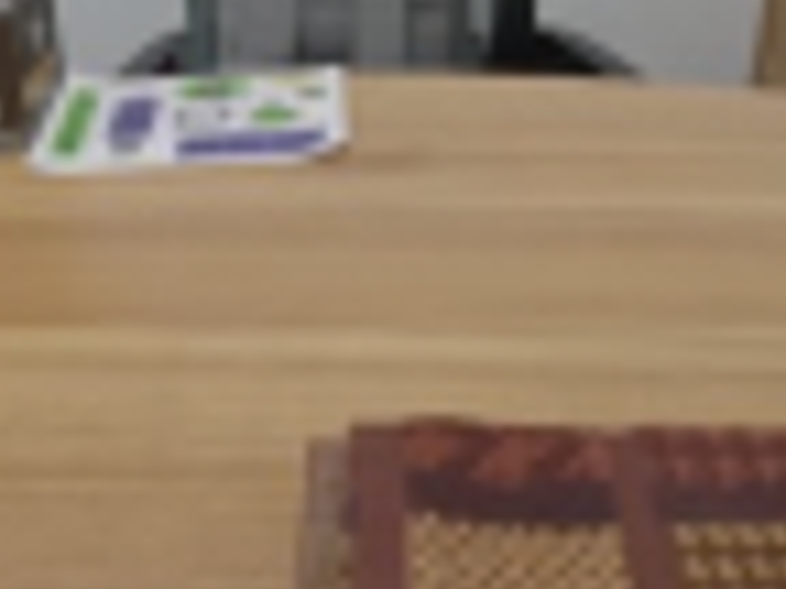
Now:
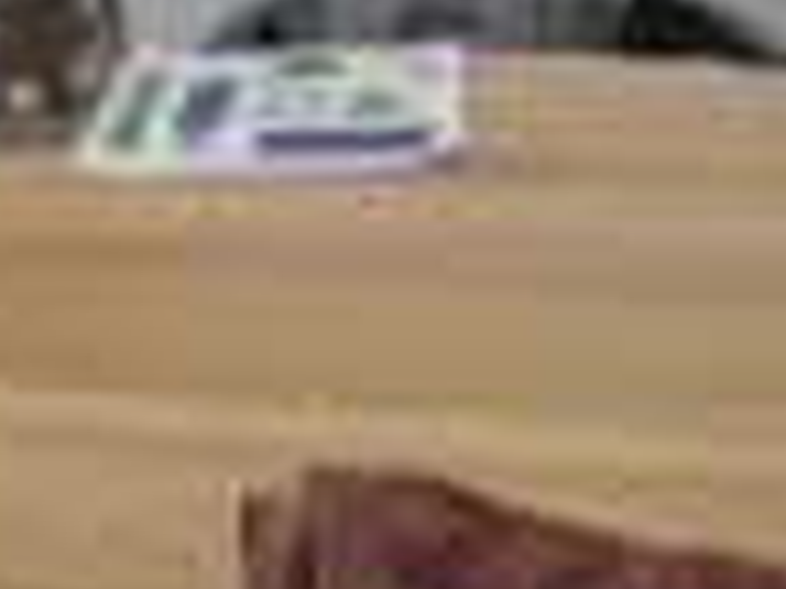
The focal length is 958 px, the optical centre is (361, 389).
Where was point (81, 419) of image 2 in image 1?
[59, 348]
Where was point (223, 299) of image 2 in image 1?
[163, 261]
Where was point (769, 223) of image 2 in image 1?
[599, 193]
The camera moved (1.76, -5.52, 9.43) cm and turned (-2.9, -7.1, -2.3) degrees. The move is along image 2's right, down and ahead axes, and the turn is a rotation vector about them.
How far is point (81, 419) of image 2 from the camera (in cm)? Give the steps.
Same point in image 1: (59, 348)
Lens distortion: too large to triangulate
Depth by eye ≈ 33.2 cm
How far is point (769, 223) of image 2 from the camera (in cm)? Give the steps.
Same point in image 1: (599, 193)
Lens distortion: too large to triangulate
Depth by eye ≈ 40.0 cm
